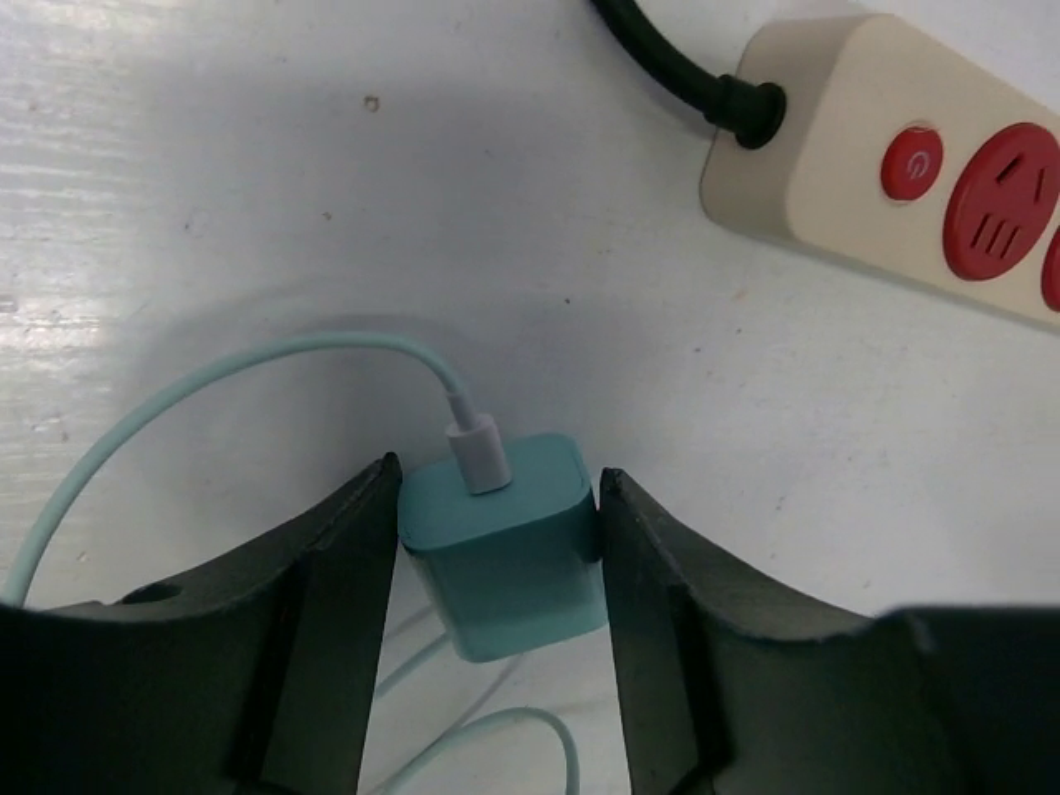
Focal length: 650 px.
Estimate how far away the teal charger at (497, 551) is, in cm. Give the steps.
True size: about 3.8 cm
Endpoints: (420, 573), (596, 525)
Size in pixels = sqrt((596 - 420)^2 + (573 - 525)^2) = 182 px
Distance = focal length * true size / size in pixels = 650 * 3.8 / 182 = 13.6 cm
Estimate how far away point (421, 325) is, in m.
0.14
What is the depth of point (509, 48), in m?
0.13
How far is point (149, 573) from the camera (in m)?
0.14
